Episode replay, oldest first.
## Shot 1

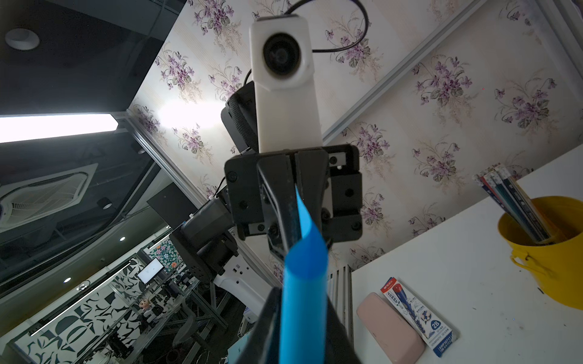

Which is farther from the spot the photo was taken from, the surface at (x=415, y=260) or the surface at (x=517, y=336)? the surface at (x=415, y=260)
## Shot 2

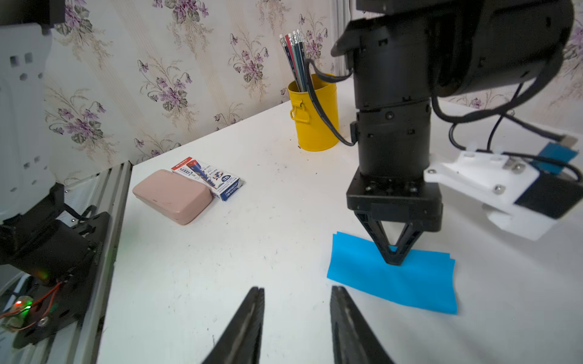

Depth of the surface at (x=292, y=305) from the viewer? approx. 0.219m
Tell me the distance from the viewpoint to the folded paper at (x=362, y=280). approx. 0.224m
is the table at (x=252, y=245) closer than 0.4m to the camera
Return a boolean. true
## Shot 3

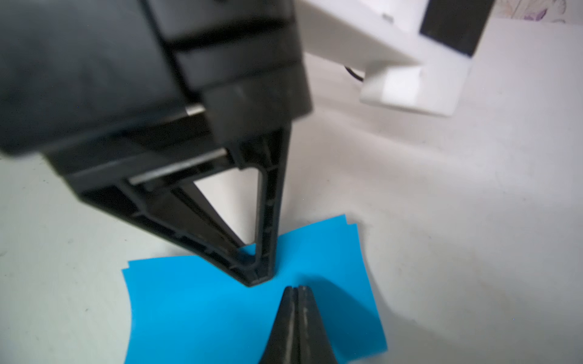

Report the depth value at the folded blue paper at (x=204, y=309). approx. 0.105m
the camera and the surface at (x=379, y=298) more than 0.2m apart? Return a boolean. false
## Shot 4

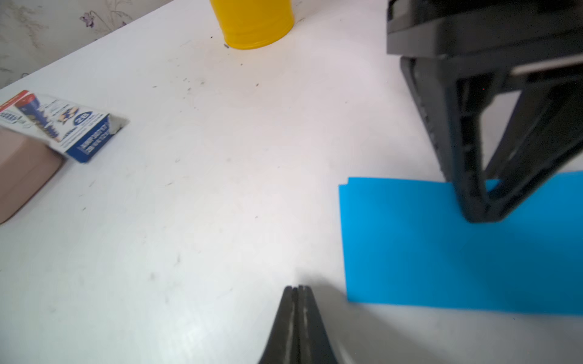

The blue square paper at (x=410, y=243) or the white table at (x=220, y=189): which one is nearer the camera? the blue square paper
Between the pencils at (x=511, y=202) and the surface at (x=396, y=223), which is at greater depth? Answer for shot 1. the surface at (x=396, y=223)
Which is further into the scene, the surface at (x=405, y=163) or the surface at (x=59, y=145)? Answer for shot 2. the surface at (x=59, y=145)
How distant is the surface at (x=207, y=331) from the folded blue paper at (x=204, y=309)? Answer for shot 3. approx. 0.009m
